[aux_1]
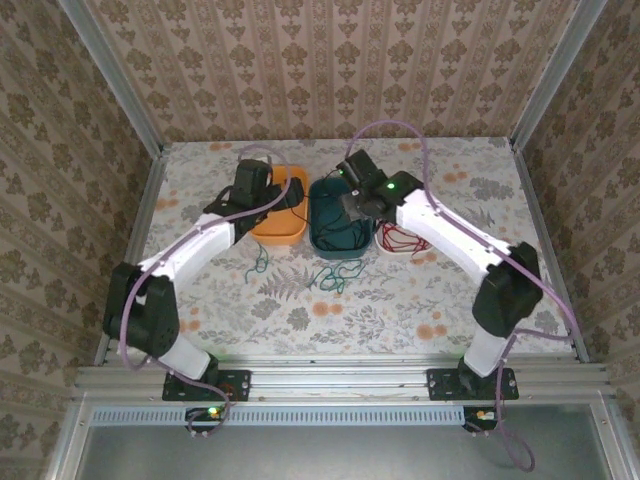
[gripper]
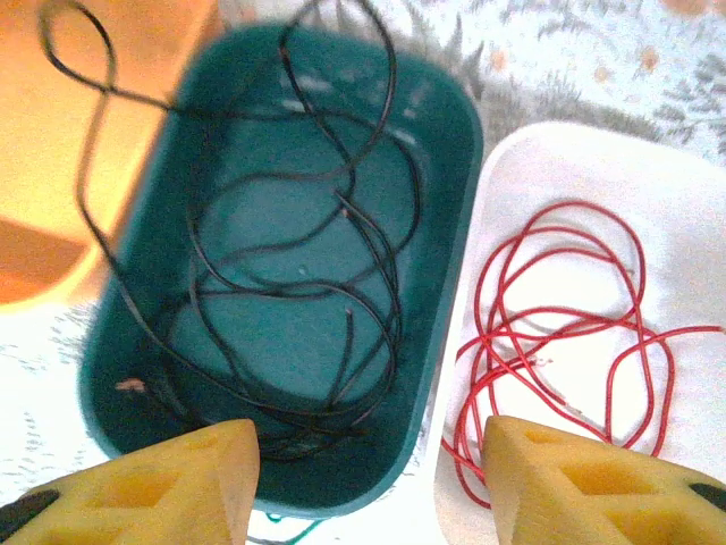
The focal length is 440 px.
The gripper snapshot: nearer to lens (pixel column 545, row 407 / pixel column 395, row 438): pixel column 395, row 438
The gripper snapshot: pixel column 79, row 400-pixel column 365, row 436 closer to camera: pixel column 79, row 400
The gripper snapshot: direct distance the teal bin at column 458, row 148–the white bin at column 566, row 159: 7 centimeters
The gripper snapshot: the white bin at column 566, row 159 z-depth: 27 centimeters
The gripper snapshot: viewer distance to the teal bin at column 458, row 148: 26 centimeters
